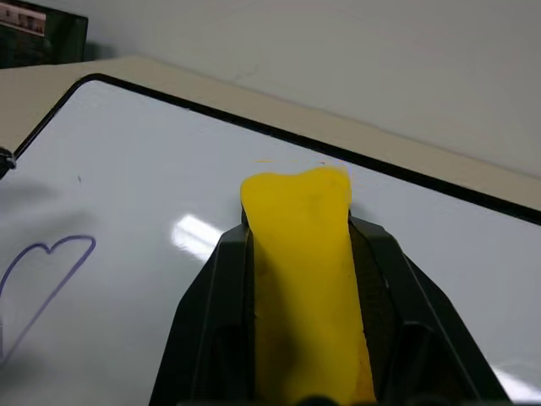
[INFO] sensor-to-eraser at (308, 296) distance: 8.9 centimetres
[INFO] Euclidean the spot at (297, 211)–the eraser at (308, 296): 2.5 centimetres
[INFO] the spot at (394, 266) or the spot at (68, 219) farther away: the spot at (68, 219)
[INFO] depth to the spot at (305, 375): 8.3 centimetres
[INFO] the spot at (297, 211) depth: 10.0 centimetres
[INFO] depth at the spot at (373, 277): 7.5 centimetres
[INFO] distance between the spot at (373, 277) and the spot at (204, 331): 3.9 centimetres
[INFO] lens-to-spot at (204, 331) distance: 6.1 centimetres
